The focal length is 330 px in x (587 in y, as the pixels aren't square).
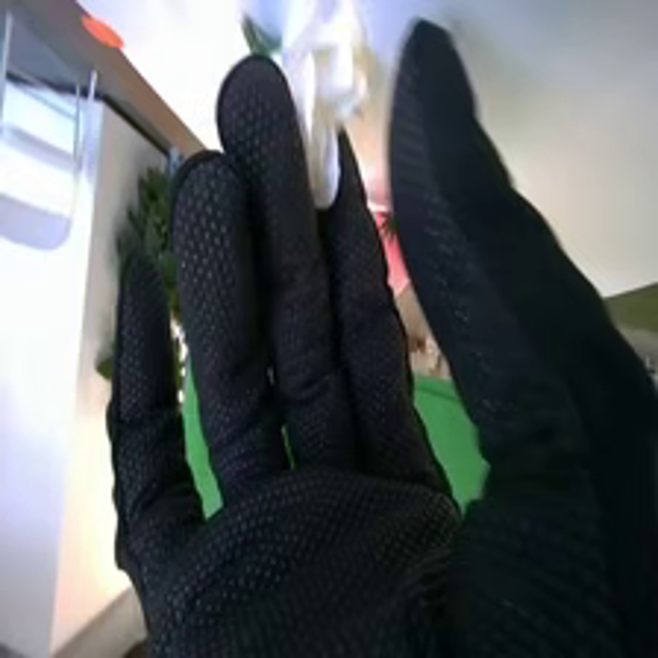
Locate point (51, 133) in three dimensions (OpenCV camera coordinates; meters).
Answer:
(-2.092, -0.810, 2.455)

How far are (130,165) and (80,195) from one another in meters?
0.389

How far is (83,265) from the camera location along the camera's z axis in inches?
96.92

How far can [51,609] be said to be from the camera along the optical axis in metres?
2.415

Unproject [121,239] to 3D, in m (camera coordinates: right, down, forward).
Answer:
(-1.715, -0.401, 2.693)

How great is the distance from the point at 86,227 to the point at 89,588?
161.7cm

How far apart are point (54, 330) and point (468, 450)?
114.30 inches

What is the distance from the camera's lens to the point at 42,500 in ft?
7.983

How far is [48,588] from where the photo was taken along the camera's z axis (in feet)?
7.941

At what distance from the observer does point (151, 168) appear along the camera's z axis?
2901 millimetres

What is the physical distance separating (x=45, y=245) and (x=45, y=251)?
0.237 feet

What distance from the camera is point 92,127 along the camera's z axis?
2471 mm

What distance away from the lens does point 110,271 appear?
2.622 metres

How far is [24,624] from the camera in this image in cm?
242.3

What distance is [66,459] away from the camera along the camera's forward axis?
2435 millimetres

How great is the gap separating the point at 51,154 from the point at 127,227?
0.546 m

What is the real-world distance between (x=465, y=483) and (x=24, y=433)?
10.082 ft

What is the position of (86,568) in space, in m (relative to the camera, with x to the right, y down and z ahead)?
(-1.942, 1.077, 2.605)
